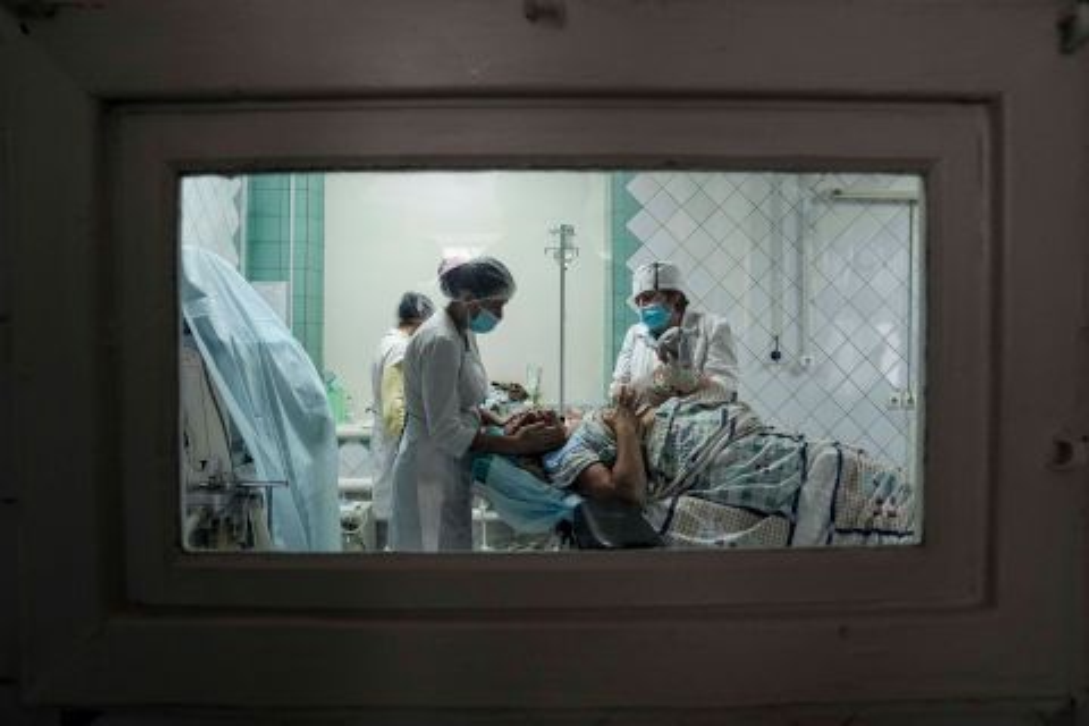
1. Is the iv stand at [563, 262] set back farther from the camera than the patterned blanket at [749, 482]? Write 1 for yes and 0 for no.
1
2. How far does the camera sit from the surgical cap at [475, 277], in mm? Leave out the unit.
2666
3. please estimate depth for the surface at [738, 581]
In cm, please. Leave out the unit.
142.2
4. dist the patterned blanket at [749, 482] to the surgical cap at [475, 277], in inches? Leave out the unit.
41.4
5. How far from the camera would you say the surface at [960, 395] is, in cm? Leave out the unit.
140.9
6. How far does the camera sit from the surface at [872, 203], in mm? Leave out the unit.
3927
